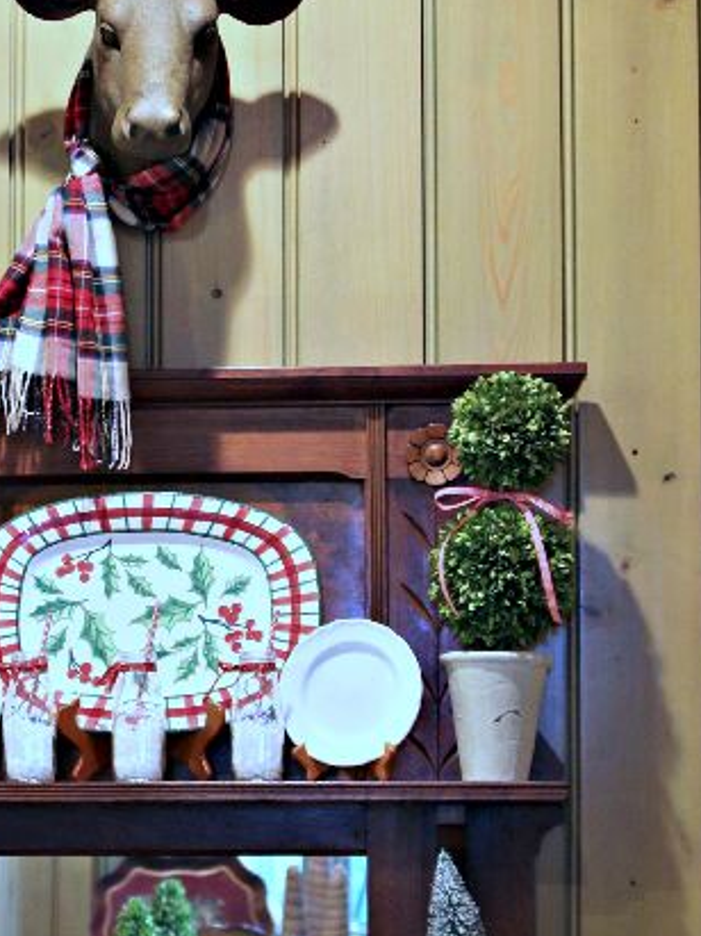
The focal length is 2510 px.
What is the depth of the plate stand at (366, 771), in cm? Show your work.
Edge pixels: (292, 758), (395, 761)
Real size ≈ 12.9 cm
Apparent size = √((395 − 292)² + (761 − 758)²) = 103 px
Depth = focal length × real size ÷ apparent size = 2510 × 12.9 ÷ 103 = 314.4 cm
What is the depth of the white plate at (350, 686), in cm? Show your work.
Edge pixels: (350, 618), (350, 771)
Real size ≈ 19.1 cm
Apparent size = 771 − 618 = 153 px
Depth = focal length × real size ÷ apparent size = 2510 × 19.1 ÷ 153 = 313.3 cm
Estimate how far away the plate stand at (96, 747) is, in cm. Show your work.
Edge pixels: (57, 731), (223, 731)
Real size ≈ 21.1 cm
Apparent size = 223 − 57 = 166 px
Depth = focal length × real size ÷ apparent size = 2510 × 21.1 ÷ 166 = 319.0 cm
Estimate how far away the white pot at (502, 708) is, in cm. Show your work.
Edge pixels: (496, 652), (496, 784)
Real size ≈ 16.1 cm
Apparent size = 784 − 652 = 132 px
Depth = focal length × real size ÷ apparent size = 2510 × 16.1 ÷ 132 = 306.1 cm
